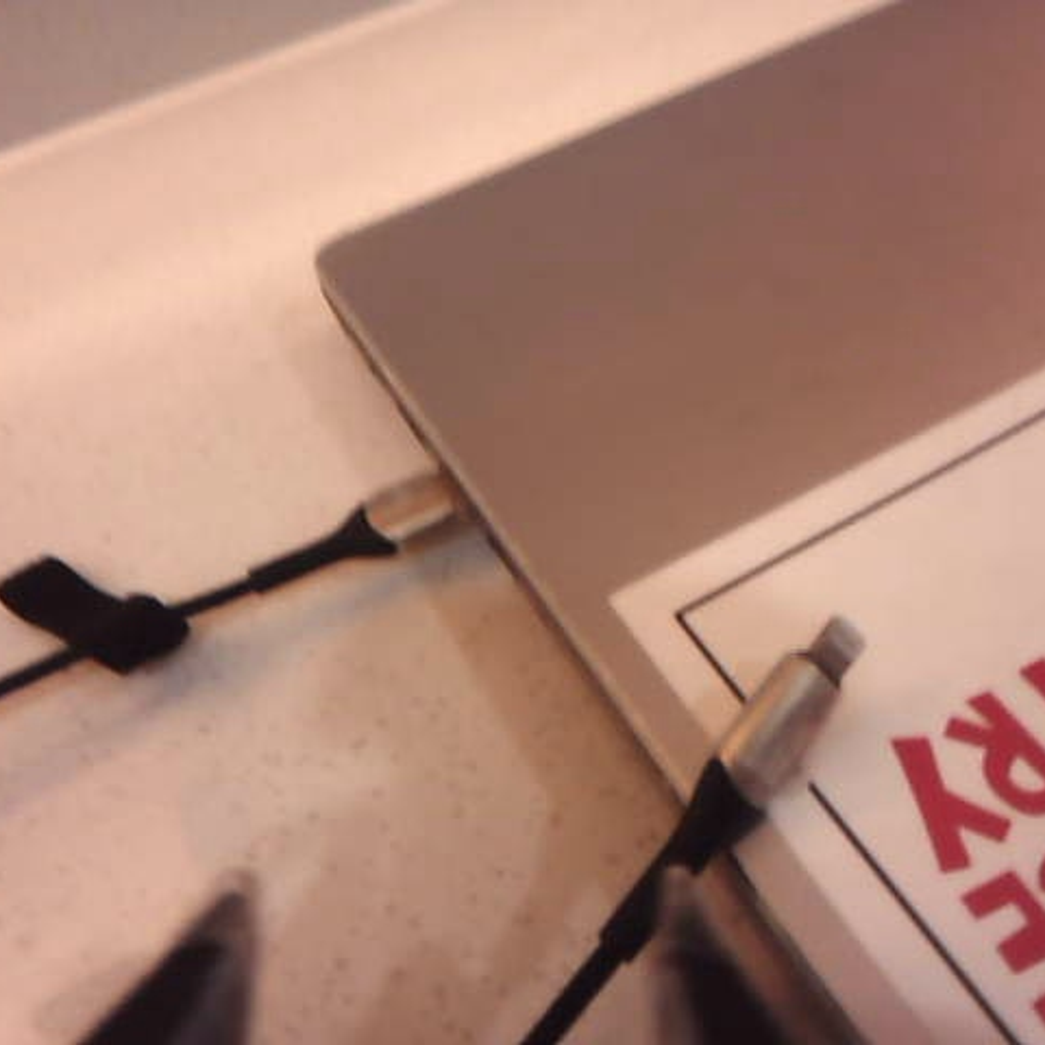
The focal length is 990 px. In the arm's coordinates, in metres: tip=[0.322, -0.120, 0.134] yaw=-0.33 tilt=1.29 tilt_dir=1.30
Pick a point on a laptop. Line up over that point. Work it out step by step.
Laptop: at (826, 262)
Going straight down, the gripper lands: below the picture
Offset right in the picture ~ 0.061 m
Offset up in the picture ~ 0.141 m
Picture right, in the arm's axes = (cos(yaw), sin(yaw)) = (cos(-0.33), sin(-0.33)) = (0.946, -0.324)
Picture up, in the arm's axes = (-sin(yaw), cos(yaw)) = (0.324, 0.946)
Move = offset right * picture right + offset up * picture up = 0.061 * (0.946, -0.324) + 0.141 * (0.324, 0.946) = (0.103, 0.114) m
Goal = tip + move = (0.322, -0.120) + (0.103, 0.114) = (0.425, -0.006) m
Length of the move = sqrt(0.103**2 + 0.114**2) = 0.154 m
Lined up already (within 0.02 m)? 0.154 >= 0.02, so no
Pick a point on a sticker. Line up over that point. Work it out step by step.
Sticker: at (1015, 782)
Going straight down, the gripper lands: below the picture
Offset right in the picture ~ 0.064 m
Offset up in the picture ~ 0.027 m
Picture right, in the arm's axes = (cos(yaw), sin(yaw)) = (cos(-0.33), sin(-0.33)) = (0.946, -0.324)
Picture up, in the arm's axes = (-sin(yaw), cos(yaw)) = (0.324, 0.946)
Move = offset right * picture right + offset up * picture up = 0.064 * (0.946, -0.324) + 0.027 * (0.324, 0.946) = (0.069, 0.005) m
Goal = tip + move = (0.322, -0.120) + (0.069, 0.005) = (0.391, -0.115) m
Length of the move = sqrt(0.069**2 + 0.005**2) = 0.069 m
Lined up already (within 0.02 m)? 0.069 >= 0.02, so no
